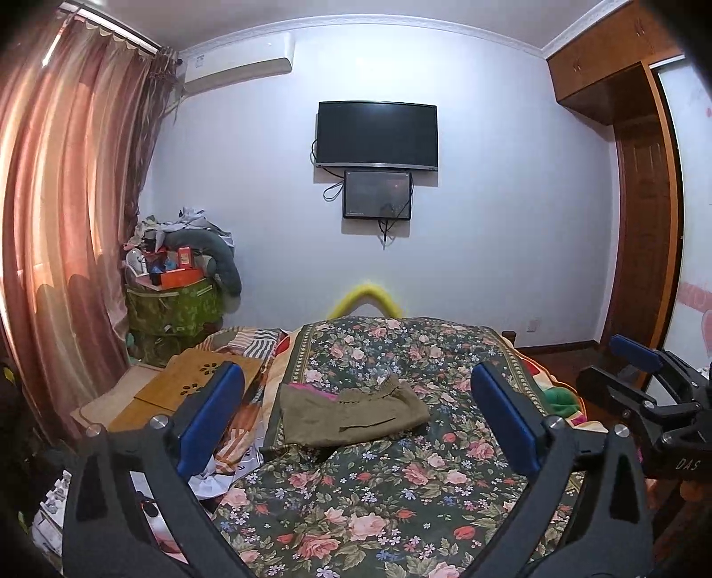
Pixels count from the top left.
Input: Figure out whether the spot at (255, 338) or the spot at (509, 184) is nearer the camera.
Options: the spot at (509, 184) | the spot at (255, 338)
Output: the spot at (255, 338)
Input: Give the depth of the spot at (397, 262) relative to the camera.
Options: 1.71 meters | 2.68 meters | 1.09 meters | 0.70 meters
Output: 1.71 meters
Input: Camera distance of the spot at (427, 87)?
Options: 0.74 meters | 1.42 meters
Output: 1.42 meters
